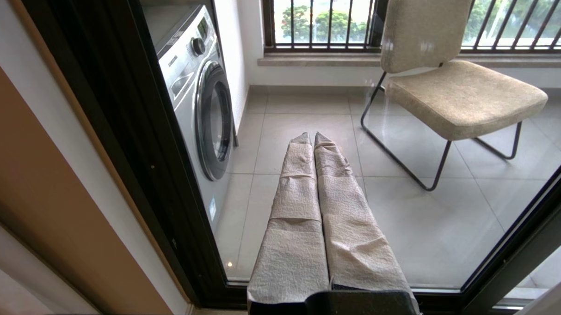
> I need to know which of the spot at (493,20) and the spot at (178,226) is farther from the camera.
The spot at (493,20).
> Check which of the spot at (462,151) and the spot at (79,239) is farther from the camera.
The spot at (462,151).
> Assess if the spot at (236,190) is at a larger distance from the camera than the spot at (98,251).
Yep.
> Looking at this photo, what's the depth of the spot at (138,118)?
58.8 cm.
